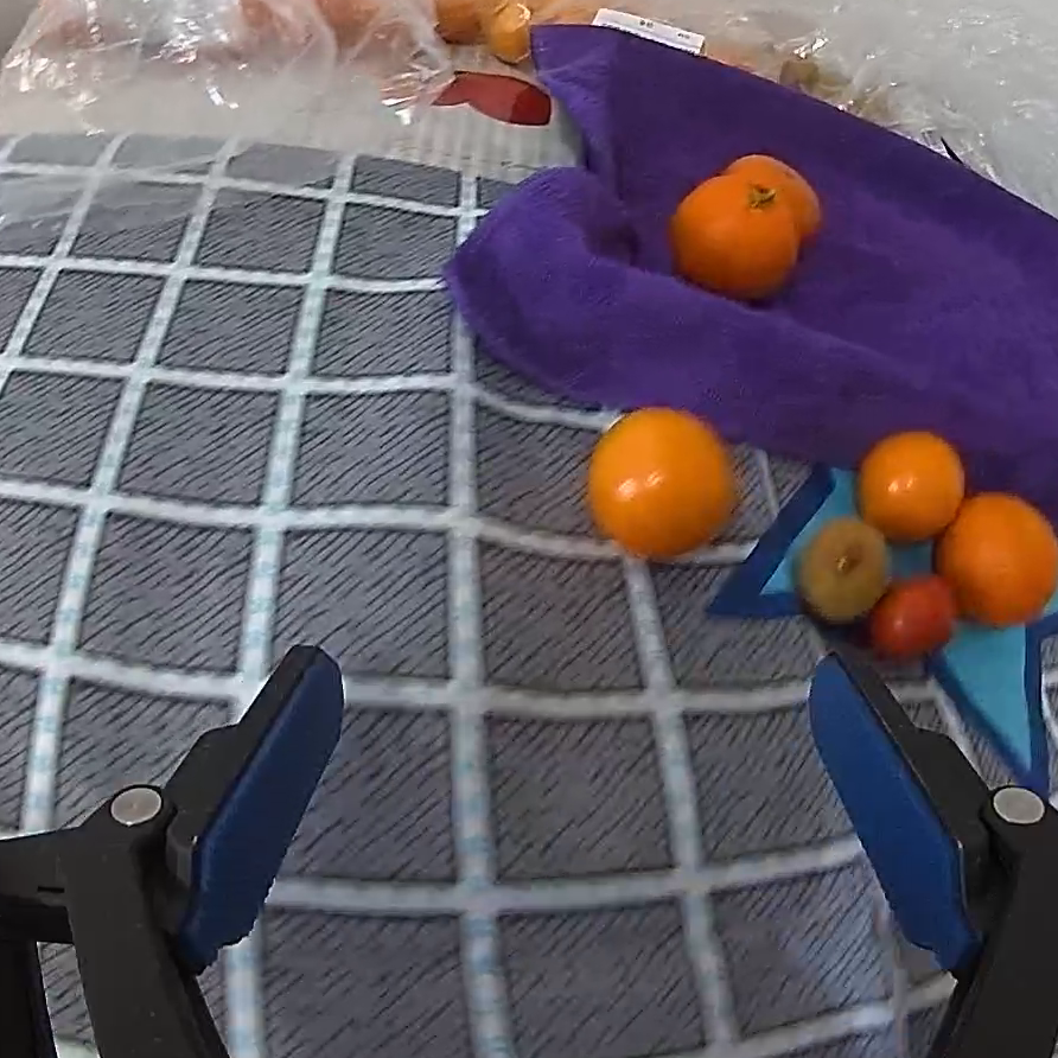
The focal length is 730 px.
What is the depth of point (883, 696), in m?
0.10
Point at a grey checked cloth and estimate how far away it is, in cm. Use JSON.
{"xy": [11, 504], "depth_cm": 12.9}
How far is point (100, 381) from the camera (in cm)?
15.5
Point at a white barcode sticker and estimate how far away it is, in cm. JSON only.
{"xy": [663, 33], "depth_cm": 32.4}
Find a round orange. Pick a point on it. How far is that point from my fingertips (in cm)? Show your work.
Where the fingertips would meet: pixel (574, 654), depth: about 13.1 cm
Round orange: pixel (657, 467), depth: about 15.6 cm
Ahead = object depth - fingertip depth = 15.6 - 13.1 = 2.5 cm
Right of the fingertips: about 1.8 cm
Down from the fingertips: about -3.4 cm
Straight-line distance = sqrt(ahead^2 + right^2 + down^2) = sqrt(2.5^2 + 1.8^2 + (-3.4)^2) = 4.6 cm
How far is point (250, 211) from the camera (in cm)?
20.1
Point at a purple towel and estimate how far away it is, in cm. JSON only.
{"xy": [934, 301], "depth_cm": 28.1}
